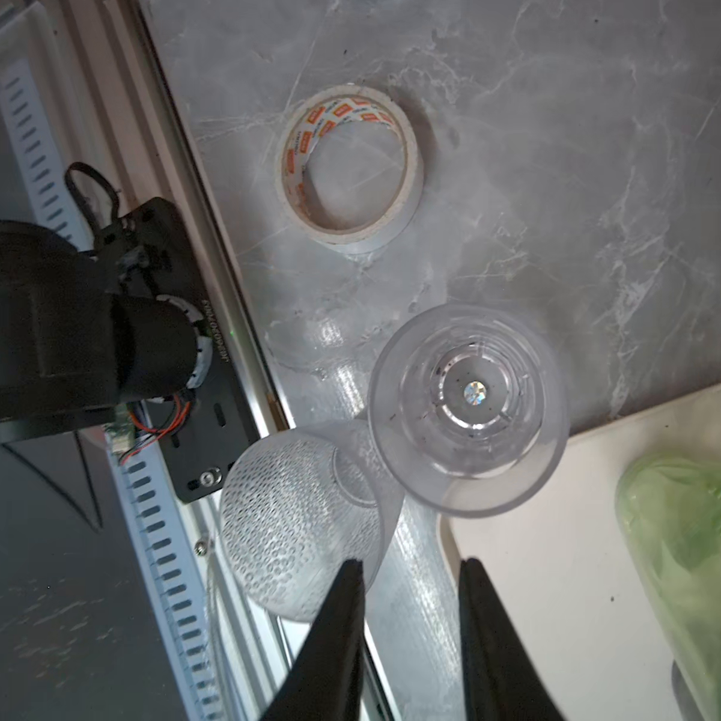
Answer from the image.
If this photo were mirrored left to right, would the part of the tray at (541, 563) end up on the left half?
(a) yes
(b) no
a
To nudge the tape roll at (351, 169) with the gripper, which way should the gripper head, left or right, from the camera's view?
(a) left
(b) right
a
